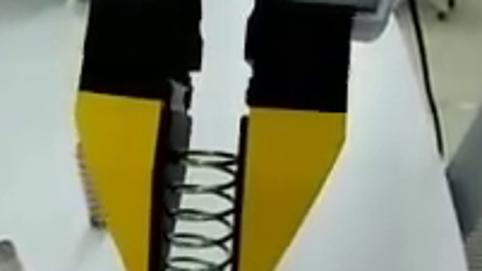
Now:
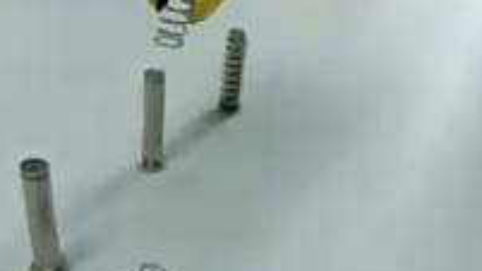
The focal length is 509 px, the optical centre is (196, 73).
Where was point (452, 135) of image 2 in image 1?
[354, 173]
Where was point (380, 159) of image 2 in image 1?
hidden
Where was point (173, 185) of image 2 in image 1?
out of view
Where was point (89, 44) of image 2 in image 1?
out of view
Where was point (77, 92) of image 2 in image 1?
out of view
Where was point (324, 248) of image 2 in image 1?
out of view
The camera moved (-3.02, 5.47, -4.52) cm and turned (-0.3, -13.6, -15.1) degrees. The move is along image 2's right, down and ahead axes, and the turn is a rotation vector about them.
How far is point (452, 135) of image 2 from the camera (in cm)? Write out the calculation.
Match in image 1: (354, 173)
Lens distortion: too large to triangulate
Depth by eye: about 34.0 cm
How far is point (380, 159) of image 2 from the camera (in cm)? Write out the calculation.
Match in image 1: hidden, so can't triangulate
Depth by eye: about 30.8 cm
